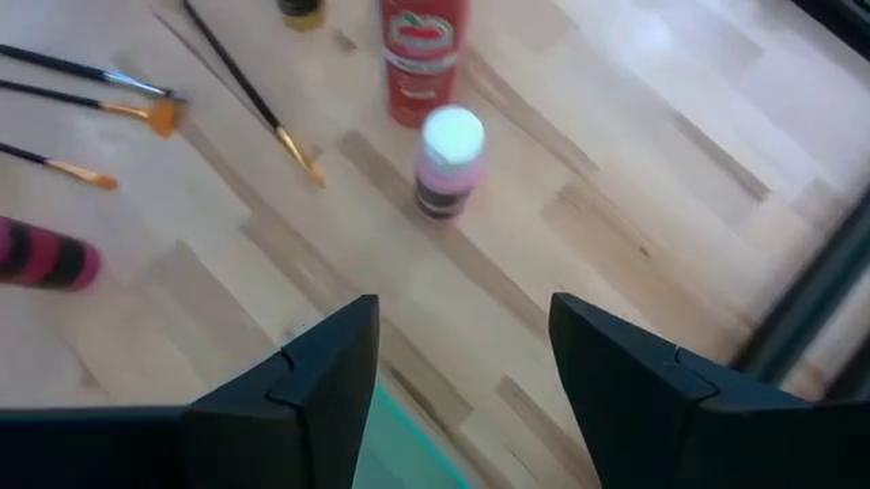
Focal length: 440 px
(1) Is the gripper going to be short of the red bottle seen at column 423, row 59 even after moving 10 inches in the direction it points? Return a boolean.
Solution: false
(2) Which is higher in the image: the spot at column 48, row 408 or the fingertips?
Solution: the fingertips
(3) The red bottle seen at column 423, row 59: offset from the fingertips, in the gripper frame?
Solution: 0.6 inches to the left, 2.5 inches up and 5.8 inches forward
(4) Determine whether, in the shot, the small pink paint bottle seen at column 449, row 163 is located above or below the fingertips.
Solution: above
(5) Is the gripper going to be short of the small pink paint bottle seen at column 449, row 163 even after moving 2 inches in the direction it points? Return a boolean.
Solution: true
